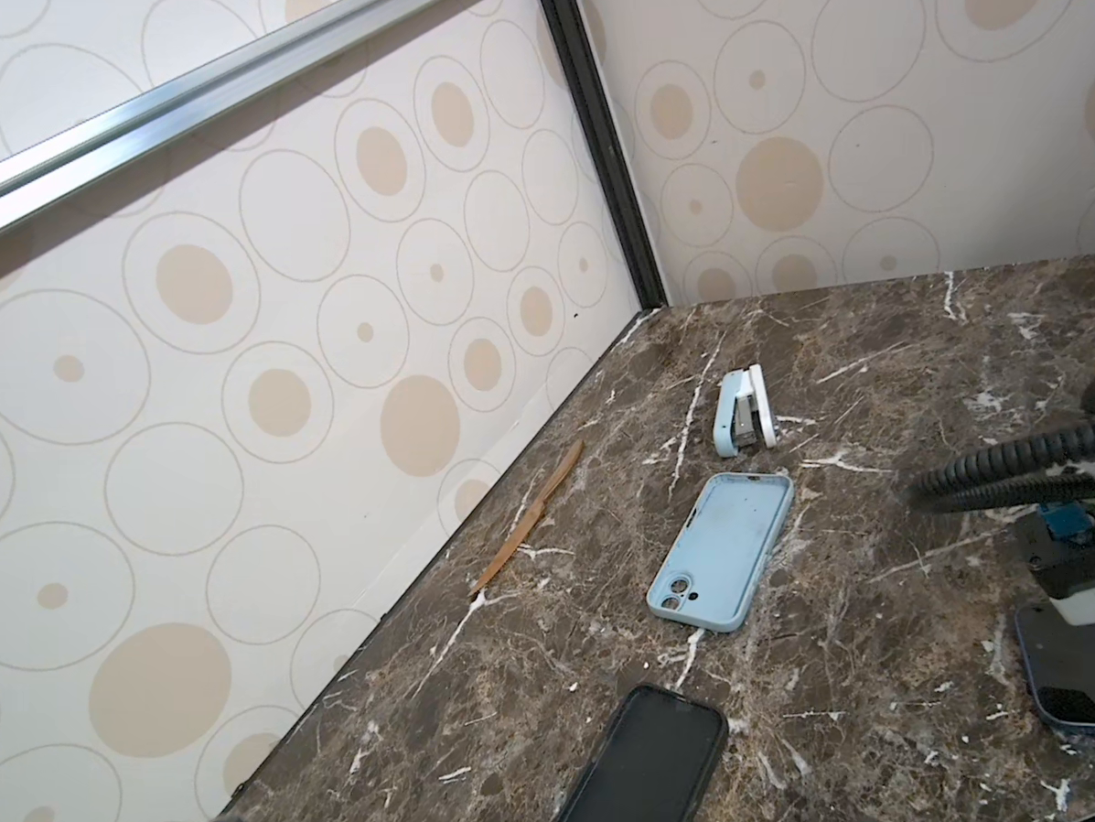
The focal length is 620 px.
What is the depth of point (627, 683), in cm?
44.0
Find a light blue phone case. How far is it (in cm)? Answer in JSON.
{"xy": [703, 588], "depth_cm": 46.8}
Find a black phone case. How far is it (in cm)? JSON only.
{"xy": [637, 794], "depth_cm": 37.7}
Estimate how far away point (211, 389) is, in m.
0.525
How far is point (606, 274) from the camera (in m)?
0.880
